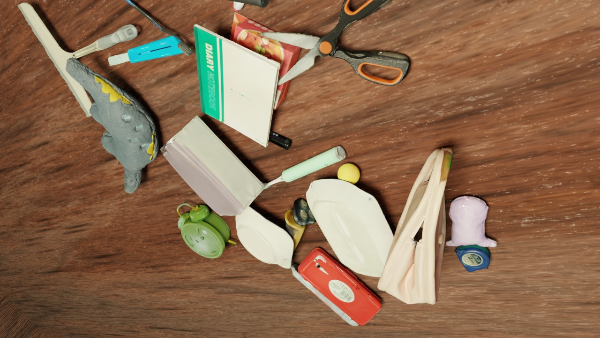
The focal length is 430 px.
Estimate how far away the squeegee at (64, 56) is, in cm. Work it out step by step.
Edges: (19, 3), (90, 116)
True span: about 26.1 cm
Span in pixels = sqrt((90 - 19)^2 + (116 - 3)^2) = 133 px
Depth = focal length * true span / span in pixels = 430 * 26.1 / 133 = 84.4 cm
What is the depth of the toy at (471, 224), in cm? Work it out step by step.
Edges: (471, 195), (471, 244)
True span: about 8.4 cm
Span in pixels = 244 - 195 = 49 px
Depth = focal length * true span / span in pixels = 430 * 8.4 / 49 = 73.7 cm
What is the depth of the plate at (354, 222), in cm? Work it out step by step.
Edges: (330, 178), (379, 277)
True span: about 21.4 cm
Span in pixels = sqrt((379 - 330)^2 + (277 - 178)^2) = 110 px
Depth = focal length * true span / span in pixels = 430 * 21.4 / 110 = 83.7 cm
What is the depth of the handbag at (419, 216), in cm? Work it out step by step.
Edges: (435, 149), (411, 304)
True span: about 24.6 cm
Span in pixels = sqrt((435 - 411)^2 + (304 - 149)^2) = 157 px
Depth = focal length * true span / span in pixels = 430 * 24.6 / 157 = 67.4 cm
